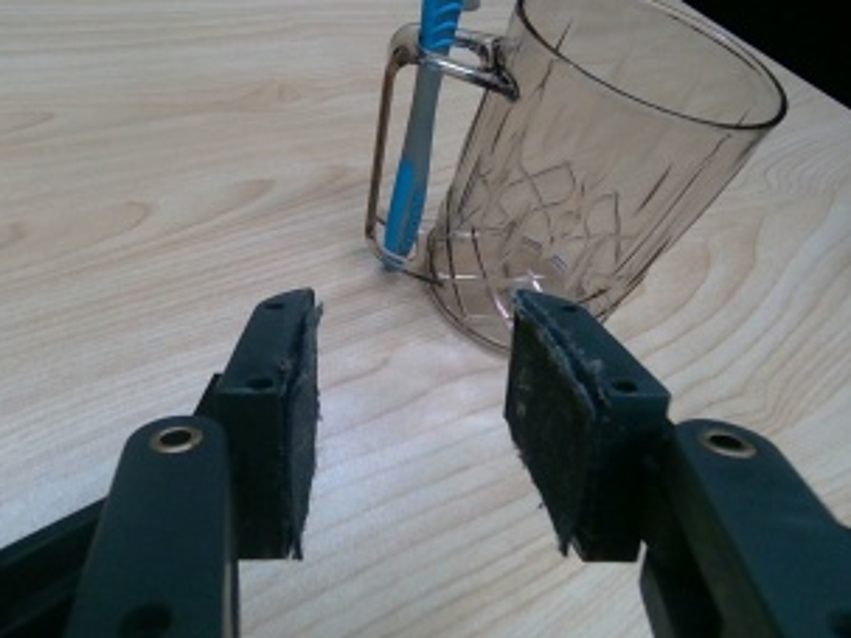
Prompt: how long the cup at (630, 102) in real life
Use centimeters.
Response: ~11.7 cm

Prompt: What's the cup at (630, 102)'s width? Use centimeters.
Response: ~8.0 cm

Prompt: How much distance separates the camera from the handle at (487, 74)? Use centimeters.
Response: ~16.6 cm

